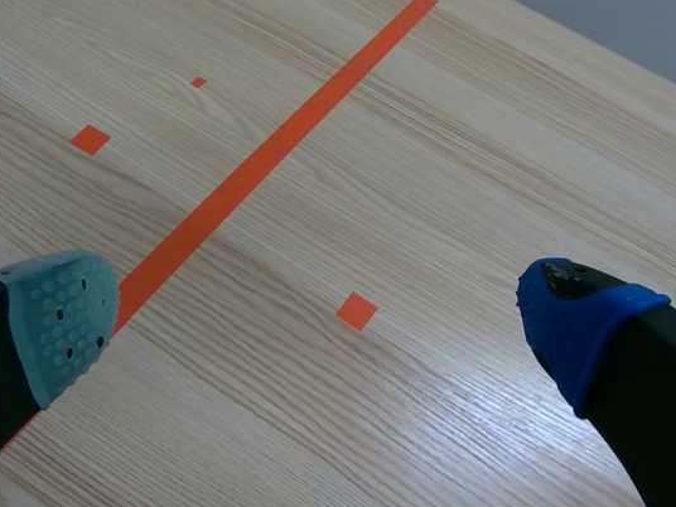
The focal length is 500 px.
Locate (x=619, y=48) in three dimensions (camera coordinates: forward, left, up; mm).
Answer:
(1236, -730, 532)

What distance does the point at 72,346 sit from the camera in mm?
101

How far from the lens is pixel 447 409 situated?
28.6 cm

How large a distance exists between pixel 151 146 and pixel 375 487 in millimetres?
261

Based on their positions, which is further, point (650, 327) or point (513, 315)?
point (513, 315)

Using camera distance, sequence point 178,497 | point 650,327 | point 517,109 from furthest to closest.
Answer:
point 517,109 > point 178,497 > point 650,327

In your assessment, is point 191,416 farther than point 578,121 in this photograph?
No

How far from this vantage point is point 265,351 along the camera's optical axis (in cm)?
28.8

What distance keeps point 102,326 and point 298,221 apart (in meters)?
0.228

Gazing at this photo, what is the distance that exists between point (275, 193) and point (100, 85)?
6.14 inches

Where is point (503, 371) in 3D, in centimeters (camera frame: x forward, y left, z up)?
(30.2, -10.3, -7.4)

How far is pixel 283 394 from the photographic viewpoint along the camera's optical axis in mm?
278

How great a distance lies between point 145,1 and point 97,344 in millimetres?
398

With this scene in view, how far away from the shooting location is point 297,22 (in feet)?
1.408

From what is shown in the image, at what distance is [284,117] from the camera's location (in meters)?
0.375

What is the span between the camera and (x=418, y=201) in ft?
1.166

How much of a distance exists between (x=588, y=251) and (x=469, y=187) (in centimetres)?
10.0

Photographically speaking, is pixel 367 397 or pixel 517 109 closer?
pixel 367 397

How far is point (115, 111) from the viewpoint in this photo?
35.6cm

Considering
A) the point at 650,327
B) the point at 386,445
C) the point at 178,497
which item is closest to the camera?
the point at 650,327

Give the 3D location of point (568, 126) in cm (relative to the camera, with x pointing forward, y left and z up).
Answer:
(41.5, -19.8, 10.9)

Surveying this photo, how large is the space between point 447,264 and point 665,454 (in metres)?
0.264

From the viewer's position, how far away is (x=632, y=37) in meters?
1.206
